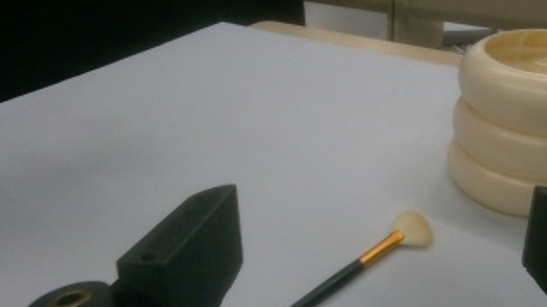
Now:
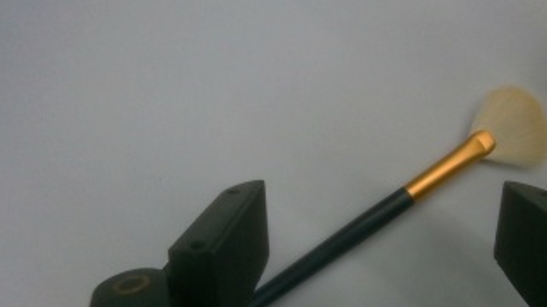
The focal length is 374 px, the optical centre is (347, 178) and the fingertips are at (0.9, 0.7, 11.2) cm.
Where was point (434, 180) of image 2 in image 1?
[375, 255]
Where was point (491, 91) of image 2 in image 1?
[399, 213]
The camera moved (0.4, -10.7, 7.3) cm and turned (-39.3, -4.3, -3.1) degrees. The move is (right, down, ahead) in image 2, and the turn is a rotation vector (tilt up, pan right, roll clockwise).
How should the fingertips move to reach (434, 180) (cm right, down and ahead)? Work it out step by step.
Same point in image 1: (375, 255)
Lens distortion: small
Corrected for the turn = (375, 255) rotated by (39.3, 4.3, 3.1) degrees = (412, -16)
Parallax in y = -16 - 180 = -196 px
Pixels from centre = -16 - 178 = -194 px
Depth = (focal length * move down - pixels from centre * move ahead) / parallax = (374 * (-10.7) - (-194) * 7.3) / (-196) = (-4001.8 - (-1416.2)) / (-196) = -2585.6 / (-196) = 13.2 cm
Right of the camera = (x - centre x) * depth / focal length = (434 - 347) * 13.2 / 374 = 3.1 cm
Down from the camera = (y - centre y) * depth / focal length = (180 - 178) * 13.2 / 374 = 0.1 cm
Offset = (right, down, depth) - fingertips = (3.1, 0.1, 13.2) - (0.9, 0.7, 11.2) = (2.2, -0.6, 2.0) cm
Would closing now pinch that exact spot? no
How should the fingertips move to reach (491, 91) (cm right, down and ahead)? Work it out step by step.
Same point in image 1: (399, 213)
Lens distortion: small
Corrected for the turn = (399, 213) rotated by (39.3, 4.3, 3.1) degrees = (448, -71)
Parallax in y = -71 - 91 = -162 px
Pixels from centre = -71 - 178 = -249 px
Depth = (focal length * move down - pixels from centre * move ahead) / parallax = (374 * (-10.7) - (-249) * 7.3) / (-162) = (-4001.8 - (-1817.7)) / (-162) = -2184.1 / (-162) = 13.5 cm
Right of the camera = (x - centre x) * depth / focal length = (491 - 347) * 13.5 / 374 = 5.2 cm
Down from the camera = (y - centre y) * depth / focal length = (91 - 178) * 13.5 / 374 = -3.1 cm
Offset = (right, down, depth) - fingertips = (5.2, -3.1, 13.5) - (0.9, 0.7, 11.2) = (4.3, -3.8, 2.3) cm
Would closing now pinch that exact spot? no
